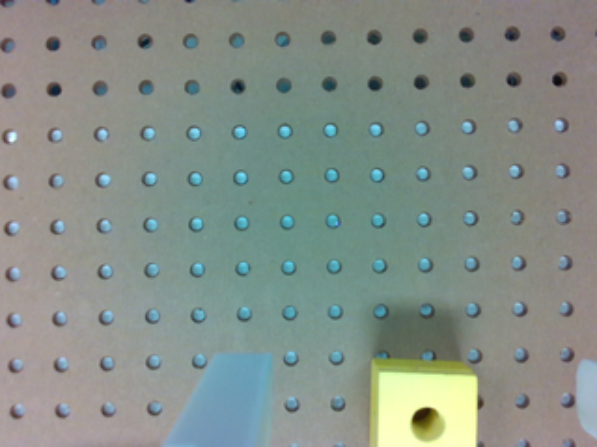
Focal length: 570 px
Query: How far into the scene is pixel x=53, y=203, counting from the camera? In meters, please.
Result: It's roughly 0.311 m from the lens.
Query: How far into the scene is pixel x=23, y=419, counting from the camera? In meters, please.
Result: It's roughly 0.310 m from the lens.
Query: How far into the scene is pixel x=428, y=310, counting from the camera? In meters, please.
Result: It's roughly 0.313 m from the lens.
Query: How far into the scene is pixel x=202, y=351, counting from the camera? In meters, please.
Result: It's roughly 0.311 m from the lens.
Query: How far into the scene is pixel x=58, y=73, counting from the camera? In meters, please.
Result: It's roughly 0.311 m from the lens.
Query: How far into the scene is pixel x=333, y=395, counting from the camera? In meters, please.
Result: It's roughly 0.311 m from the lens.
